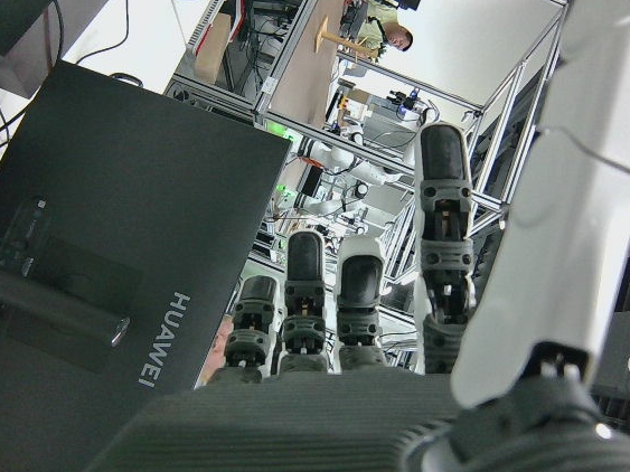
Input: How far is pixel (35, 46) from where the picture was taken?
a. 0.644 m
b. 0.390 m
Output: a. 0.644 m
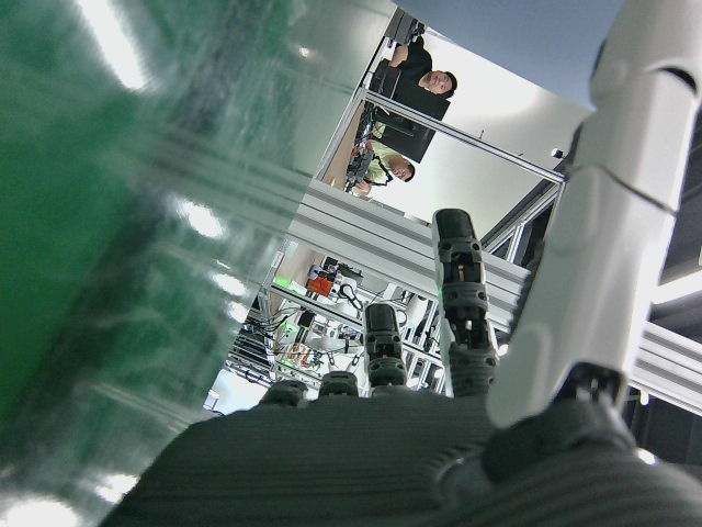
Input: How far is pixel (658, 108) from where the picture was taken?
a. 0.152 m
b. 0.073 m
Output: b. 0.073 m
